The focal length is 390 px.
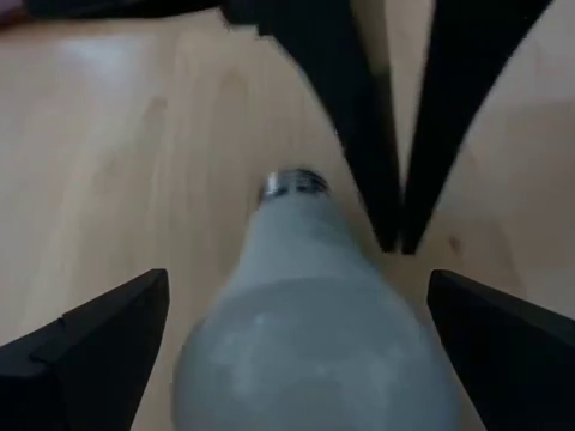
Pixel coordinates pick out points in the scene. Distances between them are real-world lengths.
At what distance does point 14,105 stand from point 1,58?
0.063 metres

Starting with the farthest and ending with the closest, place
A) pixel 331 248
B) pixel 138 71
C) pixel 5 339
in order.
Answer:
pixel 138 71
pixel 5 339
pixel 331 248

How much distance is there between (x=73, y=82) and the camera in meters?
0.225

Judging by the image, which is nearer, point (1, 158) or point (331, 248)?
point (331, 248)

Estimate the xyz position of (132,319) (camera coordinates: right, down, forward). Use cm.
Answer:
(-3.3, 2.2, 8.1)

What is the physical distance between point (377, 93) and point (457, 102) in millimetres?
21

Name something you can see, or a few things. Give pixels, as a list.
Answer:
- lightbulb (313, 323)

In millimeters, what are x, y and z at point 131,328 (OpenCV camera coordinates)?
(-33, 24, 80)

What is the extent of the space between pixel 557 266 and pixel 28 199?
22.6 centimetres

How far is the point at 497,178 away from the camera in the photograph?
0.501 feet

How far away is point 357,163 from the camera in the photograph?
0.396ft

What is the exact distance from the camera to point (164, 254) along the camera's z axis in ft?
0.512

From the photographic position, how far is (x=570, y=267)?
13.4 centimetres

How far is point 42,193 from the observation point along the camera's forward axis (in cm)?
18.4

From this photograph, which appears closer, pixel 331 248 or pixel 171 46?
pixel 331 248

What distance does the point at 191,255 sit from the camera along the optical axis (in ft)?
0.506

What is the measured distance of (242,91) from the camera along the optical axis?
196mm
